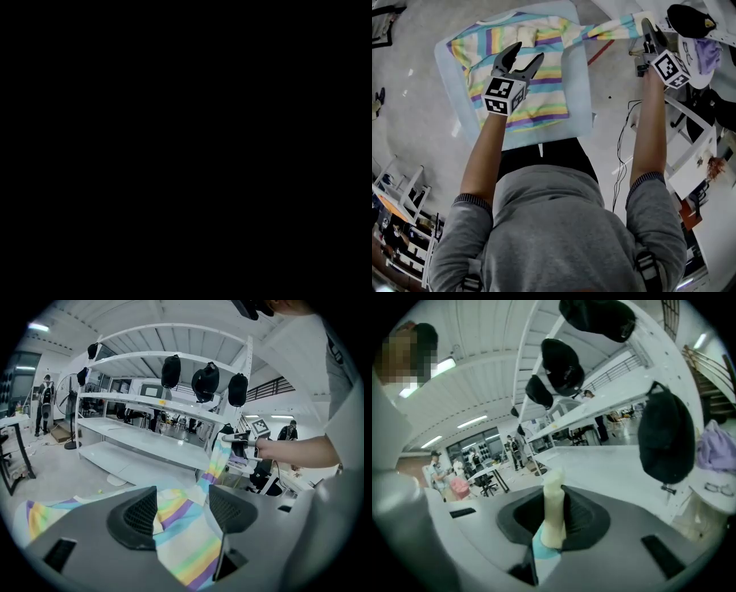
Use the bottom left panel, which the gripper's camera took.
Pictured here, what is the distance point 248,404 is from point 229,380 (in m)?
4.806

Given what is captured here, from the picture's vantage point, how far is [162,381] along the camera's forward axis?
0.563 meters

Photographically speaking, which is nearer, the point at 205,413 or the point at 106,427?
the point at 205,413

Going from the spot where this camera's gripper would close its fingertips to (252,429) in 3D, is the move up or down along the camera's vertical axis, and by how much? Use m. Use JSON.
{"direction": "up", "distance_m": 0.111}

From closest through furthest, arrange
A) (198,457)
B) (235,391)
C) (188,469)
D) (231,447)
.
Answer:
(231,447), (235,391), (198,457), (188,469)

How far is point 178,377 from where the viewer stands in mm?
537

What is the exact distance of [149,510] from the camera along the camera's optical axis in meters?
0.072

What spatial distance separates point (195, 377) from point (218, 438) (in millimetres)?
464

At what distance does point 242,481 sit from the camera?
1409 mm

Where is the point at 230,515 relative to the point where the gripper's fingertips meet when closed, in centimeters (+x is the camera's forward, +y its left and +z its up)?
(-5.4, -3.2, -0.7)

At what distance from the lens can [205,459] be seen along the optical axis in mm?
857

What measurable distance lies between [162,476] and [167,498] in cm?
89.1

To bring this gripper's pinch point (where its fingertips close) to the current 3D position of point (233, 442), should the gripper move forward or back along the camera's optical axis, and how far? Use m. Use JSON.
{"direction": "forward", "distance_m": 0.253}

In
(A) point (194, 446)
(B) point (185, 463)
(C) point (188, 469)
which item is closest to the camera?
(B) point (185, 463)

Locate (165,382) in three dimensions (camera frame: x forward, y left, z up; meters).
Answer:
(0.548, 0.129, 0.467)

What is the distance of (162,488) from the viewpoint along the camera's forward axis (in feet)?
0.982

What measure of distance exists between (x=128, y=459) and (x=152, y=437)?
57.1 cm

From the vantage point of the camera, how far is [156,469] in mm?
1170

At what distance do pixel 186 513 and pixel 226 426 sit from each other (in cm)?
56.7

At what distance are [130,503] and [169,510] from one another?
0.734 ft

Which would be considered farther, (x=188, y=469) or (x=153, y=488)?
(x=188, y=469)

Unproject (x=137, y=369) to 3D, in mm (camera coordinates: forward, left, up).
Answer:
(818, 584, 974)

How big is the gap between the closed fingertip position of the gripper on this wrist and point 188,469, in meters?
1.345

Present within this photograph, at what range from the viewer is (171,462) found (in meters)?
1.431

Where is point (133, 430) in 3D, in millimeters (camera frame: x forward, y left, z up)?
(1034, 649, 189)

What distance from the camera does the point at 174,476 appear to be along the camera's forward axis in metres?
1.143
